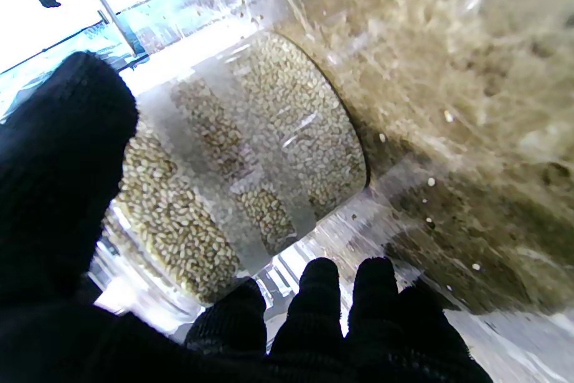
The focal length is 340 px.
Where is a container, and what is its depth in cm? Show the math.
Pixel: (244, 160)
Edges: (109, 242), (334, 92)
Size in the image = √((334 − 109)² + (242 − 92)²) = 270 px
Real size ≈ 8.2 cm
Distance from the camera = focal length × real size / size in the image = 340 × 8.2 / 270 = 10.3 cm
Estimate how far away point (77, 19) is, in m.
2.19
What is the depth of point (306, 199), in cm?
11.4
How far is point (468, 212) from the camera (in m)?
0.09
